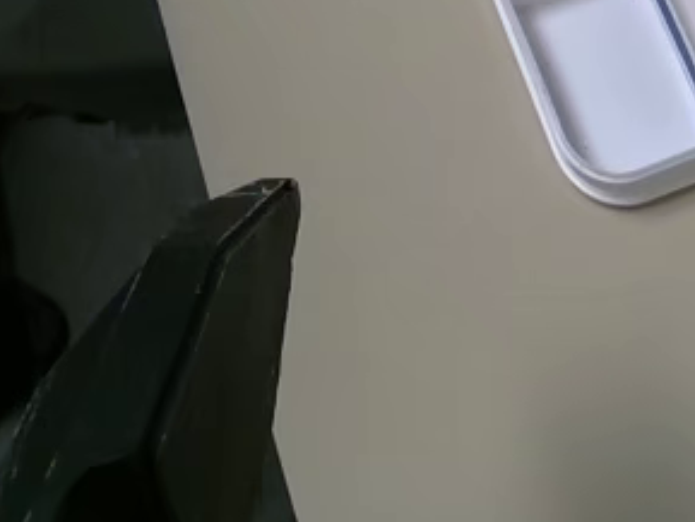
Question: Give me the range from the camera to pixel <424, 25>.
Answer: Roughly 0.249 metres

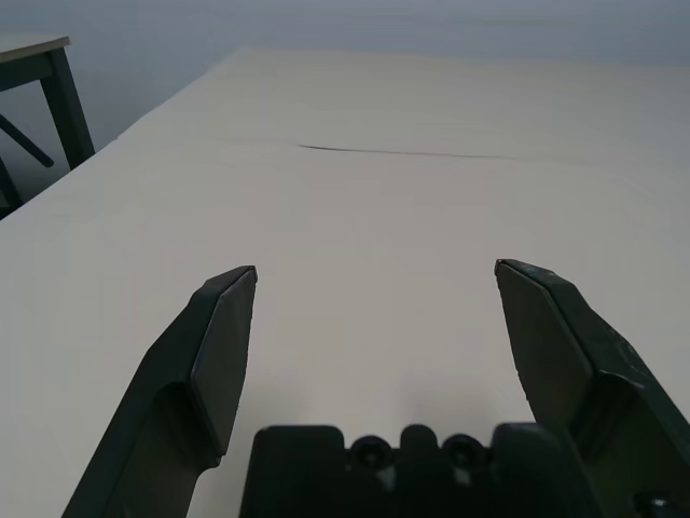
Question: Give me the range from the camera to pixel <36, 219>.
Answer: Roughly 0.294 metres

